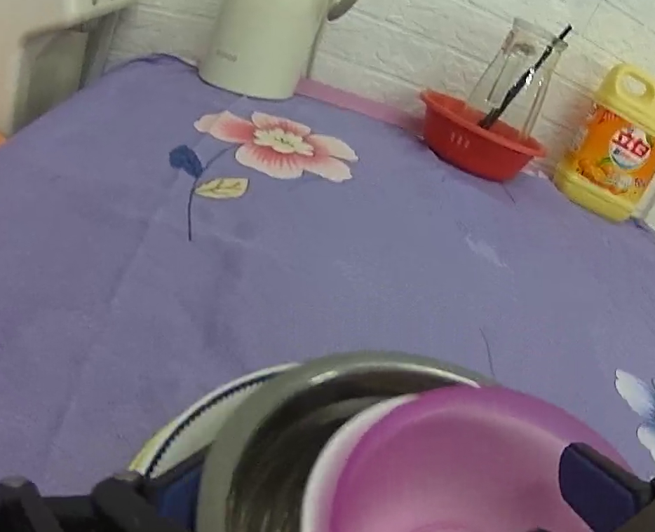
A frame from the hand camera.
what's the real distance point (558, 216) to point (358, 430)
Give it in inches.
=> Around 22.7 inches, point to point.
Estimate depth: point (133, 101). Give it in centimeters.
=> Point (133, 101) sits about 48.2 centimeters away.
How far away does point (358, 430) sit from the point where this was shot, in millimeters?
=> 131 millimeters from the camera.
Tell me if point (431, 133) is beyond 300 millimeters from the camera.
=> yes
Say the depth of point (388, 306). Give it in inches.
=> 12.6 inches, roughly.
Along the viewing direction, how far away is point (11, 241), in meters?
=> Approximately 0.254 meters.
